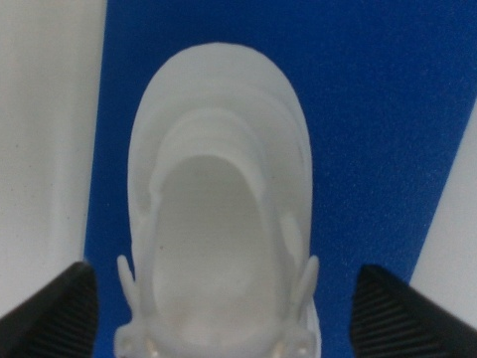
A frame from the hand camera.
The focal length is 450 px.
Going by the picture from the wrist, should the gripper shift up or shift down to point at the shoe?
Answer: From the wrist cam's viewpoint, getting the tool on the shoe means going up.
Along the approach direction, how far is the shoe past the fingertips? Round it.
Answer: Moving straight along its axis, the tool tip reaches the level of the shoe after 2 cm.
